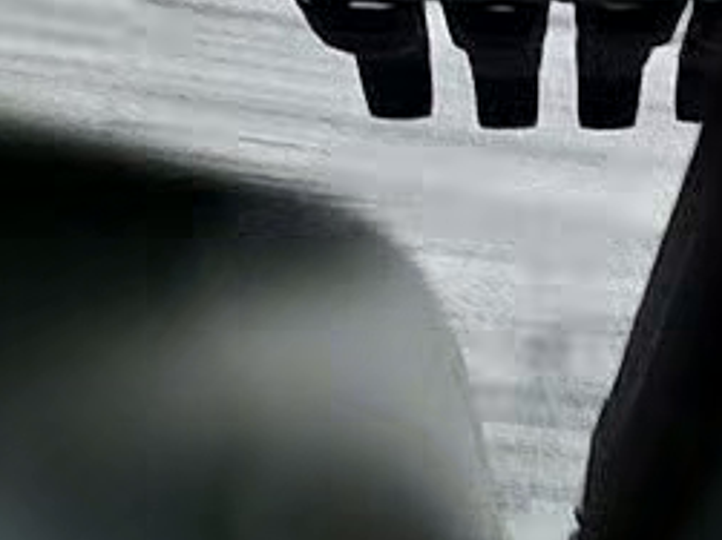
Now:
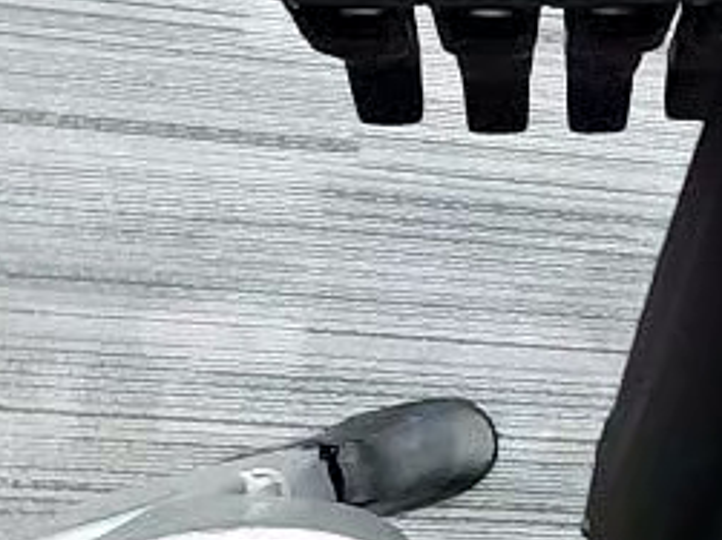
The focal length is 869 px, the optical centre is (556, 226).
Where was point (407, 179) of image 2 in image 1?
out of view
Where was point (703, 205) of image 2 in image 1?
on the gripper
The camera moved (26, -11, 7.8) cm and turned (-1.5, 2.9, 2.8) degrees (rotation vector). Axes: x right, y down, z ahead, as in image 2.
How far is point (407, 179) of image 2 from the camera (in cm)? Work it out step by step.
Same point in image 1: out of view, so can't triangulate
Estimated depth ≈ 61.4 cm
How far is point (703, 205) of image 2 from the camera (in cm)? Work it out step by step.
Same point in image 1: it moves with the camera, so can't triangulate
Estimated depth ≈ 6.6 cm
